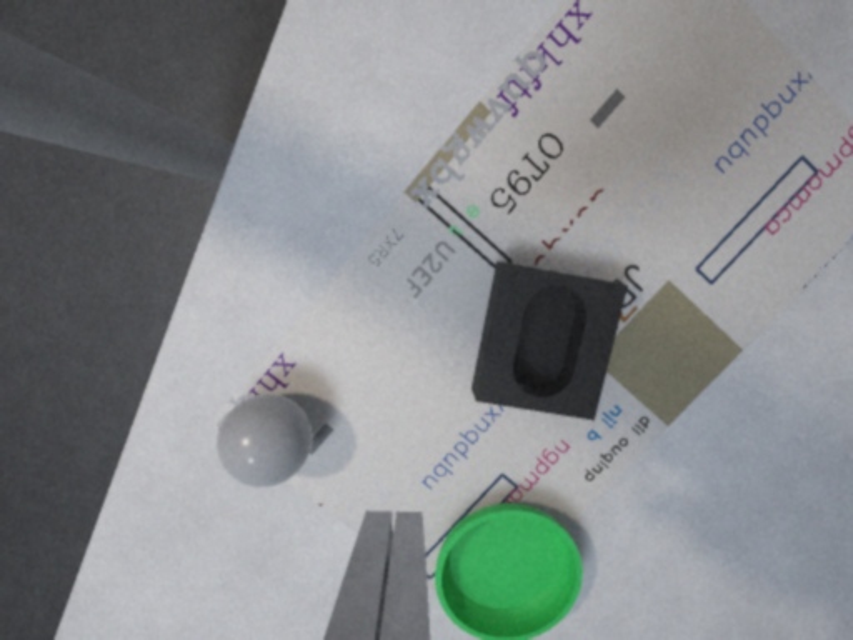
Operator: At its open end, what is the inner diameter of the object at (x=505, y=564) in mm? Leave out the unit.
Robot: 93
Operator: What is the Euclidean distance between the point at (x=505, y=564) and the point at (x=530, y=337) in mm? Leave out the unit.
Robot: 168
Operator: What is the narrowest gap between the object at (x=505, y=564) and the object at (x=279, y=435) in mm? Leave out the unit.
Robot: 110
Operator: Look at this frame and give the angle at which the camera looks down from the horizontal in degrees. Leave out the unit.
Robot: 80
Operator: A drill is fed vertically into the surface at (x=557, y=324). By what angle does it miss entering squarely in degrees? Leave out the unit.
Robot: 0
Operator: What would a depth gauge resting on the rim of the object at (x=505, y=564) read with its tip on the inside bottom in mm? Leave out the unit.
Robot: 19
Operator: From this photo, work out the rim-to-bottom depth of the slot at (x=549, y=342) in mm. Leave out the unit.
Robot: 22
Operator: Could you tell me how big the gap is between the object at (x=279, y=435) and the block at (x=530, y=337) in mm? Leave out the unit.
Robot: 105
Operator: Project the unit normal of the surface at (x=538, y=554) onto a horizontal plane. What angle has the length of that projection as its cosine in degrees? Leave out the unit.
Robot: 90
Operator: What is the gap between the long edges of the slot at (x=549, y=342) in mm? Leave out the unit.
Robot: 39
